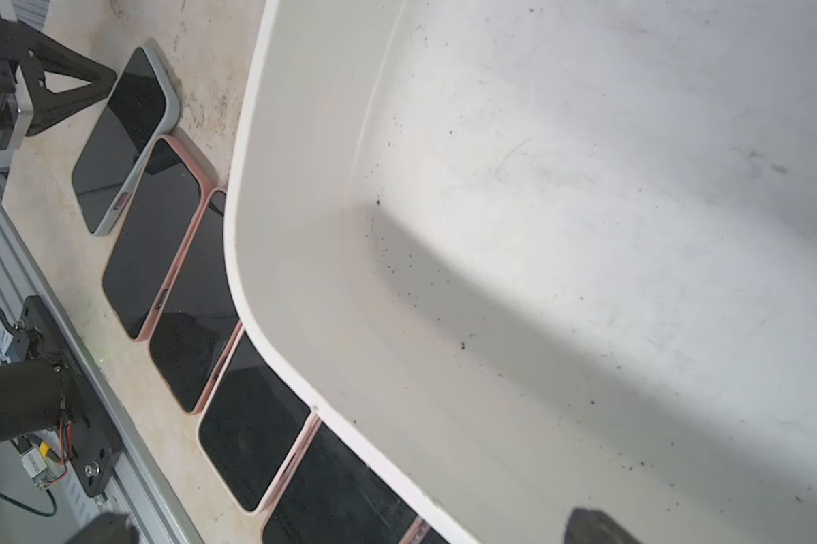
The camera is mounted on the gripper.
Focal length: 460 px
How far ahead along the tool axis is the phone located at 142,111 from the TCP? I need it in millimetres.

311 millimeters

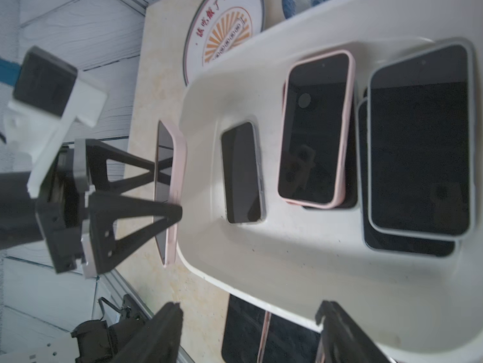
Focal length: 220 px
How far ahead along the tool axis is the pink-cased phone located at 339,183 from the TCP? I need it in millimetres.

129 millimeters

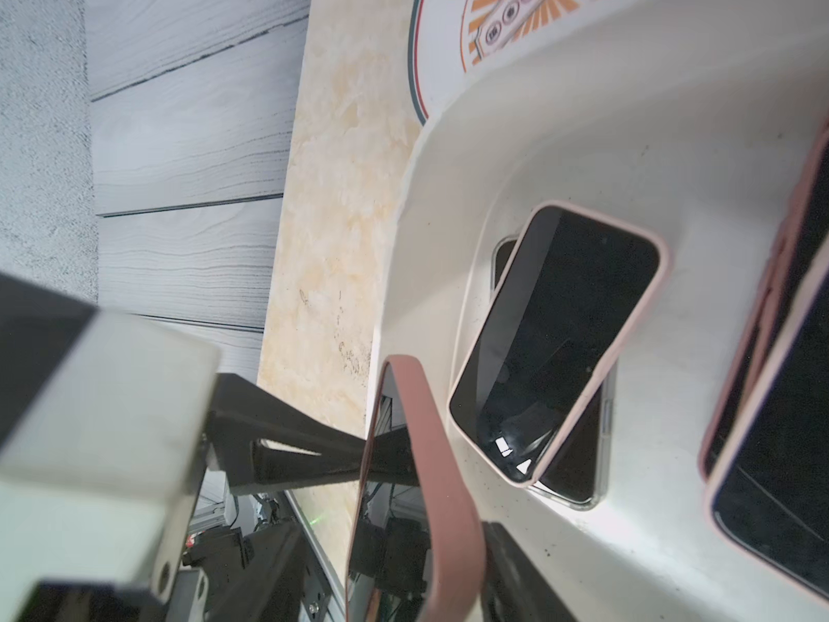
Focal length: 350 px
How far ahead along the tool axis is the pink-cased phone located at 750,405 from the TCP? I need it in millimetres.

37 millimeters

